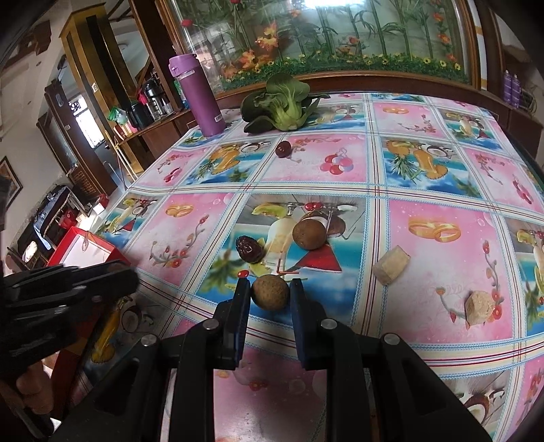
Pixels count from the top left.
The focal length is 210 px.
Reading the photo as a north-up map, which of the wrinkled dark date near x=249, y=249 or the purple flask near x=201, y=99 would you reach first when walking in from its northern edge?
the purple flask

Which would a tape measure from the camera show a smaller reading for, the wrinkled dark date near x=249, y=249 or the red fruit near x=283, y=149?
the wrinkled dark date

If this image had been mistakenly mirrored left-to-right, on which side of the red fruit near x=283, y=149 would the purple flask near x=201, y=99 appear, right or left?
right

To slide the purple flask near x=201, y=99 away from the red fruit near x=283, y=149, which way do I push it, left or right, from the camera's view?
left

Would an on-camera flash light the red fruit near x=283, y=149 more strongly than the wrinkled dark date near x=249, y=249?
no

